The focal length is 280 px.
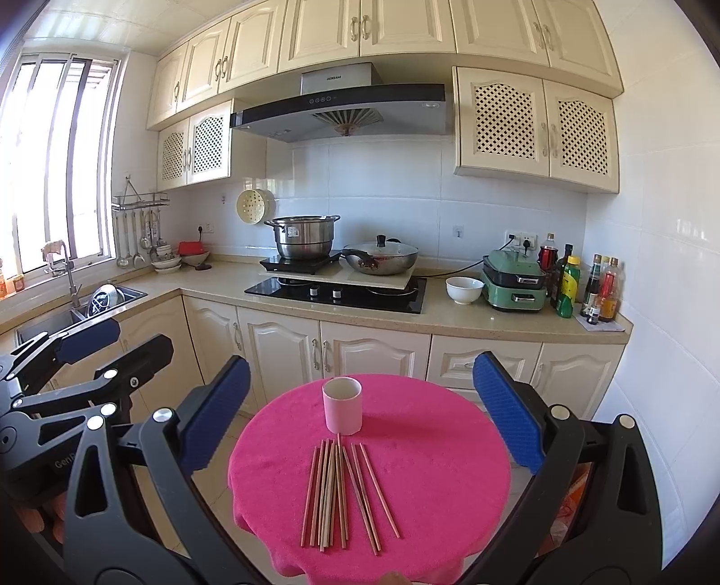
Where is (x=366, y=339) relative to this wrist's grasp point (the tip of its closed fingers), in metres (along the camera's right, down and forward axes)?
(0.013, 0.178, 0.810)

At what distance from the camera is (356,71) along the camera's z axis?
2.854 ft

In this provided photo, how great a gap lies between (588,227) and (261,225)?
1834mm

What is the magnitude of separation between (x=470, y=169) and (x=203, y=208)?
170.8 cm

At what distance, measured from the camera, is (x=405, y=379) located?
71.2cm

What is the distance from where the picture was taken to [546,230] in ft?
3.756

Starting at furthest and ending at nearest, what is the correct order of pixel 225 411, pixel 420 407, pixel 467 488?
pixel 420 407 > pixel 467 488 > pixel 225 411

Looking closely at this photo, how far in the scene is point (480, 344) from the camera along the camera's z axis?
826mm

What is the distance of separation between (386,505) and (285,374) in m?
0.846

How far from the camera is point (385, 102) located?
784 millimetres

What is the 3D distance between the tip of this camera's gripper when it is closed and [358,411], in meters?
0.450

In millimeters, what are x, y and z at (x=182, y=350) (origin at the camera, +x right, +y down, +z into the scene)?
(-937, 380, 1184)

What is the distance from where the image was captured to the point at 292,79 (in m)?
0.978

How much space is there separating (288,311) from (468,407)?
69.8 cm

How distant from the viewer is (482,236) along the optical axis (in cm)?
125.3

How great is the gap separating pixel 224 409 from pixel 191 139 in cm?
170.5

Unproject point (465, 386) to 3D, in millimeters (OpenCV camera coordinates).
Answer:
(367, 389, 883)

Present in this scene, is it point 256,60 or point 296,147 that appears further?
point 296,147

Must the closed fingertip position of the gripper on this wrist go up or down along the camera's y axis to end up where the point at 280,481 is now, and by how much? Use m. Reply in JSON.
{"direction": "down", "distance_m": 0.329}

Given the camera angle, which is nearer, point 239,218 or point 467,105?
point 467,105

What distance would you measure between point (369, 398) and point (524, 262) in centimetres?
71.9

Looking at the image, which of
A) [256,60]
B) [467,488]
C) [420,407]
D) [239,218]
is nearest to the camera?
[467,488]

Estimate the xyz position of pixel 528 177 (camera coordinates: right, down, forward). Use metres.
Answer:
(0.676, -0.407, 0.936)

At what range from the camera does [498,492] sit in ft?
1.108

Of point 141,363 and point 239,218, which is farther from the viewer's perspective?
point 239,218

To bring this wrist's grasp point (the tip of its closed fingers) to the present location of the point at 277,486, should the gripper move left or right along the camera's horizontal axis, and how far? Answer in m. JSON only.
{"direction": "left", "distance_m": 0.151}

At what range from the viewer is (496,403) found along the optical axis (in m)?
0.091
